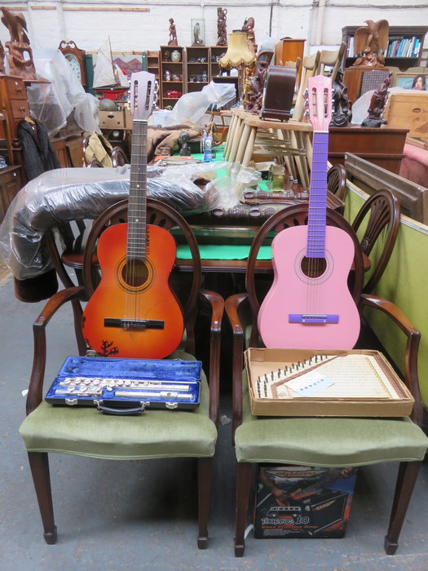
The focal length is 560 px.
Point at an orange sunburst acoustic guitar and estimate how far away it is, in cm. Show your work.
Location: (136, 265)
Endpoints: (131, 356), (143, 72)
Size in the image = √((143 − 131)² + (356 − 72)²) = 284 px
True size ≈ 98.2 cm
Depth = focal length × true size ÷ size in the image = 560 × 98.2 ÷ 284 = 193.6 cm
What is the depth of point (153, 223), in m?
1.98
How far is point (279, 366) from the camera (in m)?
1.81
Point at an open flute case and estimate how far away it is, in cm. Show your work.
Location: (126, 384)
Endpoints: (53, 384), (200, 384)
Size in the image = 200 − 53 = 147 px
True size ≈ 45.6 cm
Depth = focal length × true size ÷ size in the image = 560 × 45.6 ÷ 147 = 173.7 cm
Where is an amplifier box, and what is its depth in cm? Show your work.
Location: (302, 501)
Endpoints: (254, 507), (352, 494)
Size in the image = √((352 − 254)² + (507 − 494)²) = 99 px
True size ≈ 31.3 cm
Depth = focal length × true size ÷ size in the image = 560 × 31.3 ÷ 99 = 177.1 cm
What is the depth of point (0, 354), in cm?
278.1
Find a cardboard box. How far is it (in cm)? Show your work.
Location: (324, 384)
Endpoints: (248, 378), (411, 394)
Size in the image = √((411 − 248)² + (394 − 378)²) = 164 px
True size ≈ 49.5 cm
Depth = focal length × true size ÷ size in the image = 560 × 49.5 ÷ 164 = 169.0 cm
